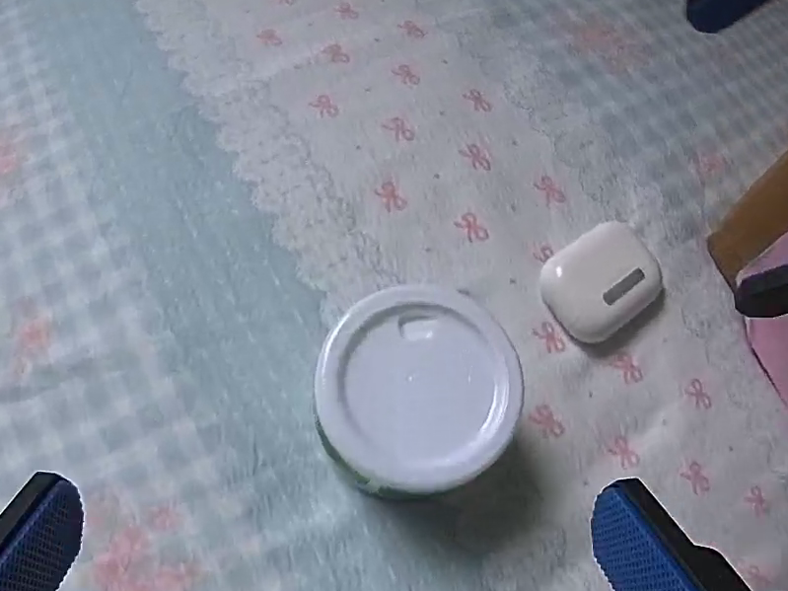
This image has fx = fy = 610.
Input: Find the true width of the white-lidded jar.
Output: 7.2 cm.
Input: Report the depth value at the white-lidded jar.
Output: 20.2 cm.
